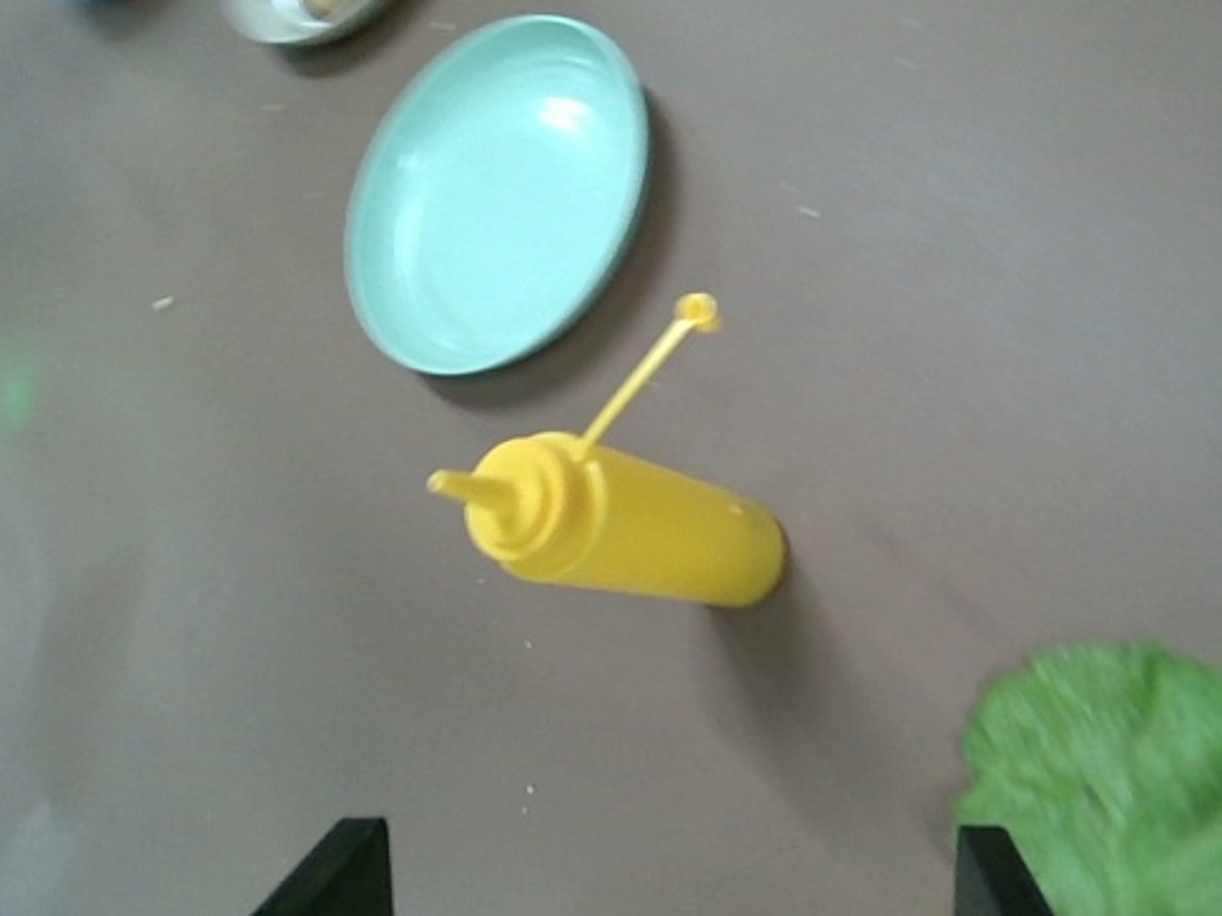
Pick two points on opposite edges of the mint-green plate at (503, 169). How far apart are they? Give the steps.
Real span ~ 19.8 cm
Edge pixels: (412, 368), (583, 25)
Span in the image = sqrt((583 - 412)**2 + (368 - 25)**2) = 383 px
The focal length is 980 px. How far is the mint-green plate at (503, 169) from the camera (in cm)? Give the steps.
Depth = focal length * real span / span in the image = 980 * 19.8 / 383 = 50.7 cm
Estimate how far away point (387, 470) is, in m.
0.538
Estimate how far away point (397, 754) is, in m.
0.496
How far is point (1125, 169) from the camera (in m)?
0.375
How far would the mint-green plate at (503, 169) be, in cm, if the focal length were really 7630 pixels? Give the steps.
Depth = focal length * real span / span in the image = 7630 * 19.8 / 383 = 394.4 cm
